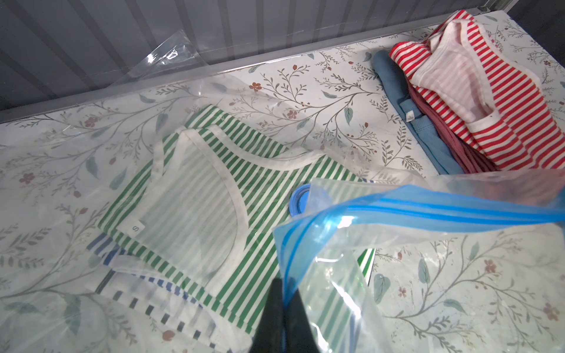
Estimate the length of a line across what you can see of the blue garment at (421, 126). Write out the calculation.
Physical size ≈ 21.8 cm
Edge pixels: (376, 53), (450, 173)
Size in the image = √((450 − 376)² + (173 − 53)²) = 141 px
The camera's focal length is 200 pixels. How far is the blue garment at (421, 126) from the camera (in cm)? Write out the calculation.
Depth = focal length × physical size ÷ size in the image = 200 × 21.8 ÷ 141 = 30.9 cm
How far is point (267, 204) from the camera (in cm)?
24.1
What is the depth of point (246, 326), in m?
0.193
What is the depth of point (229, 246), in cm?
22.0
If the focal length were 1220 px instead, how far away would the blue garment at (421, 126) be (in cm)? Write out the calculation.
Depth = focal length × physical size ÷ size in the image = 1220 × 21.8 ÷ 141 = 188.6 cm
